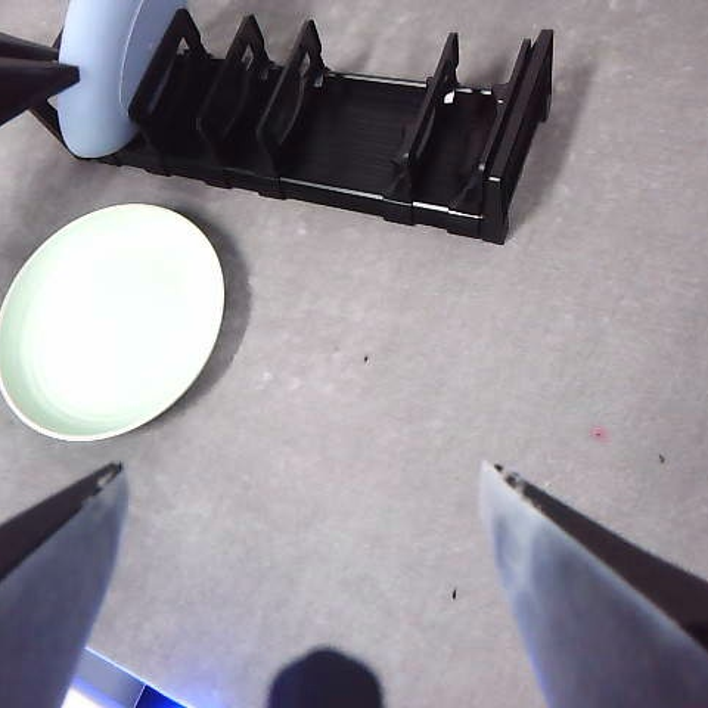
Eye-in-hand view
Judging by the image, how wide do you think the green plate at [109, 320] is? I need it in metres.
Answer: 0.203 metres
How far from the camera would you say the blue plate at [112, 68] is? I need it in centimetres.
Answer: 47.2 centimetres
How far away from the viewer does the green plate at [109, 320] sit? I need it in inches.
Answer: 21.7 inches
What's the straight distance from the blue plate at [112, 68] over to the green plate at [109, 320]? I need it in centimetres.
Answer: 19.4 centimetres
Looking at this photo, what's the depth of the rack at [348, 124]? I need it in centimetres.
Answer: 54.1 centimetres
